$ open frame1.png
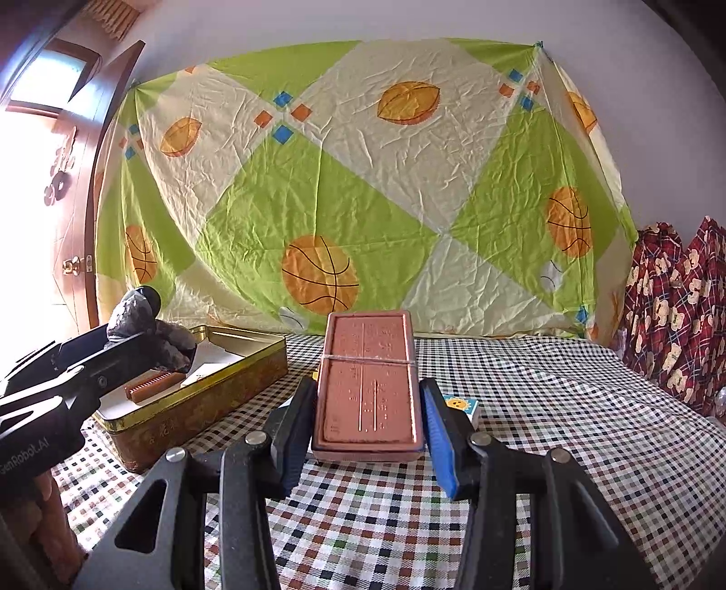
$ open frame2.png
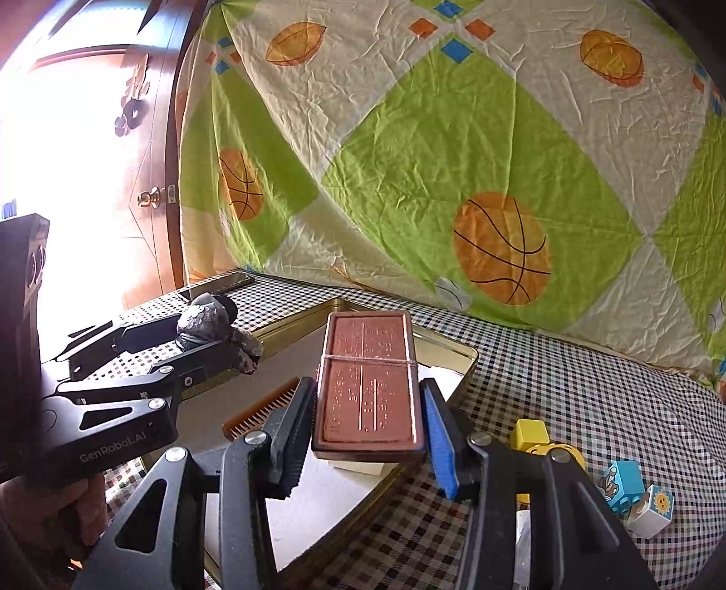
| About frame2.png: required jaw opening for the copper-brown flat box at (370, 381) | 4 centimetres |
